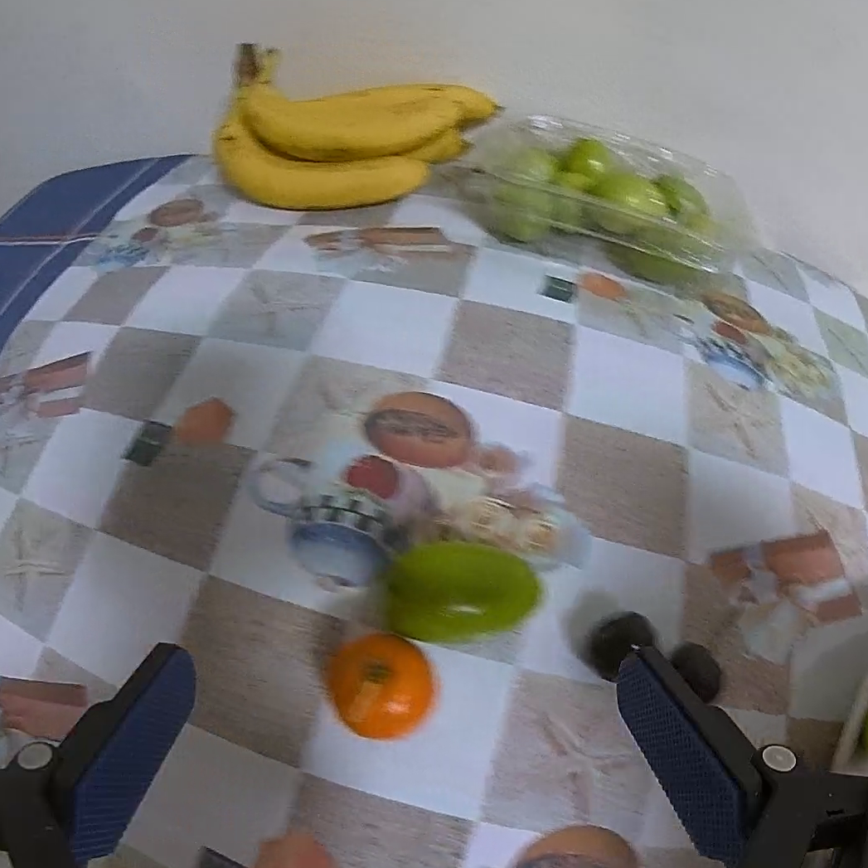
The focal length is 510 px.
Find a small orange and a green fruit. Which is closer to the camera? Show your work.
Small orange: pixel (381, 680), depth: about 15.2 cm
Green fruit: pixel (634, 201), depth: about 25.6 cm
Compare the depths: 15.2 < 25.6
Closer to the camera: small orange
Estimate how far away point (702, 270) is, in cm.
25.6
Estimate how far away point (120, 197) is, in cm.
36.9
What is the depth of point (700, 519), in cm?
20.7
